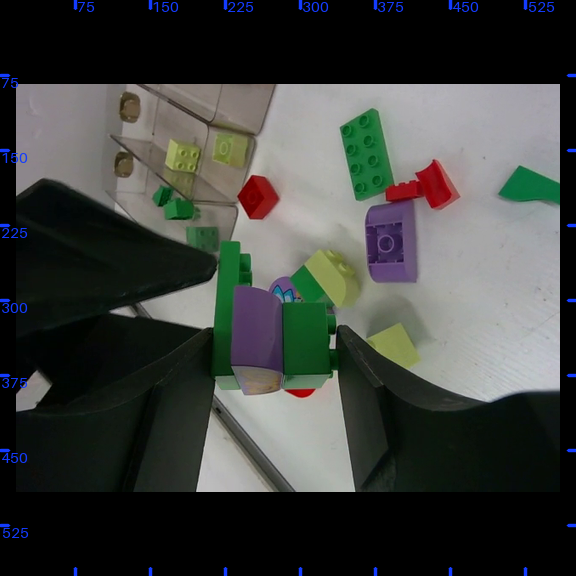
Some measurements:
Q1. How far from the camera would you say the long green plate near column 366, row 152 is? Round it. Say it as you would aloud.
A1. twenty-six centimetres

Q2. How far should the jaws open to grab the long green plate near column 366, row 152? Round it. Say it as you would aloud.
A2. three centimetres

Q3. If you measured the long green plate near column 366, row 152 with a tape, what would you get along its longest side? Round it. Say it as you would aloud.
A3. six centimetres

